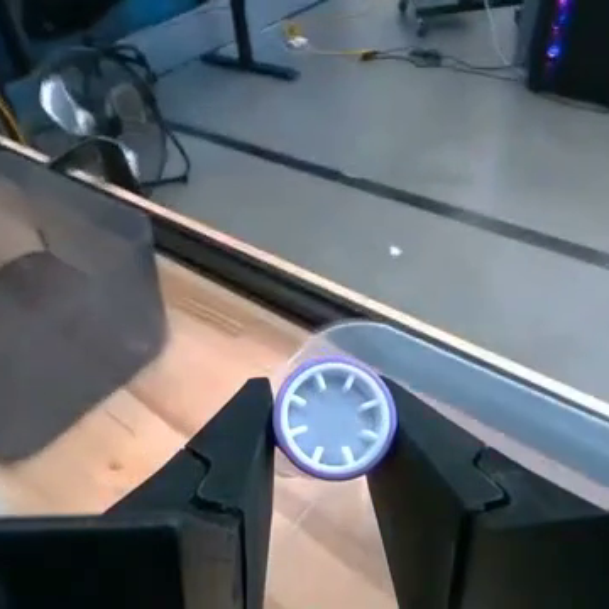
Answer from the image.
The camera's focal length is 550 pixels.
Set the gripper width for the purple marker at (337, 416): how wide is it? Just about 0.019 m.
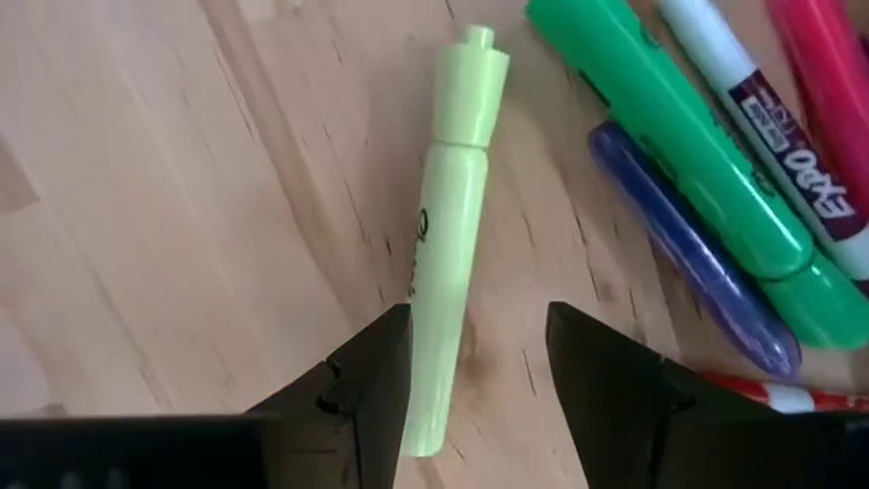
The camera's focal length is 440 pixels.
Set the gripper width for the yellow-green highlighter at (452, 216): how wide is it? Just about 0.015 m.
